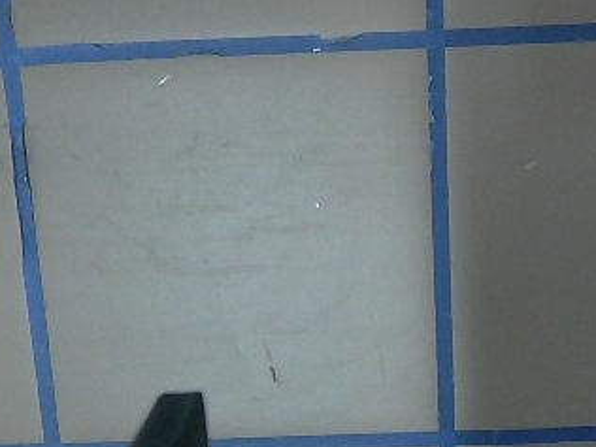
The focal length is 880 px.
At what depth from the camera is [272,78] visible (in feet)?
1.63

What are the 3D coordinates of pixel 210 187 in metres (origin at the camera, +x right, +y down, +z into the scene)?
(-0.050, -0.021, 0.515)

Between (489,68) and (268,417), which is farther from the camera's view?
(268,417)

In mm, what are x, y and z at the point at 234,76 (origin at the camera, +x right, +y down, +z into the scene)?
(-35, -82, 499)

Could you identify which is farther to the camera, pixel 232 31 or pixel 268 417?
pixel 268 417

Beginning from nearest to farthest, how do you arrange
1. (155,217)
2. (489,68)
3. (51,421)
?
1. (489,68)
2. (155,217)
3. (51,421)

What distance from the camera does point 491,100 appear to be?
0.48m

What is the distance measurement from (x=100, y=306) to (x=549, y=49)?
29.9cm

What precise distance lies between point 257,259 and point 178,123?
90 mm

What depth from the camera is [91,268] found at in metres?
0.54

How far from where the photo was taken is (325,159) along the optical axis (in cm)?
50.2

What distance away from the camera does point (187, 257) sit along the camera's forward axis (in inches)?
20.70

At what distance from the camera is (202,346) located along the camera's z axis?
0.54m

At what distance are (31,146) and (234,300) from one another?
0.477 ft

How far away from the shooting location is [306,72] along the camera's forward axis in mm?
493

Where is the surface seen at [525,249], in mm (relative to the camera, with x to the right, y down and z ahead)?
(130, 15, 497)

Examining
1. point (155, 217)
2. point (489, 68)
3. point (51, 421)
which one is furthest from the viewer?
point (51, 421)

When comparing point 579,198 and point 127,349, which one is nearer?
point 579,198

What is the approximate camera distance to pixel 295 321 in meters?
0.53

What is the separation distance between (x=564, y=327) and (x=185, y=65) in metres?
0.26

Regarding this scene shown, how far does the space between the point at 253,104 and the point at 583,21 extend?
7.44 inches

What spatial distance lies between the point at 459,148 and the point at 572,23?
9.3 centimetres

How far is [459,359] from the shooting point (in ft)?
1.69
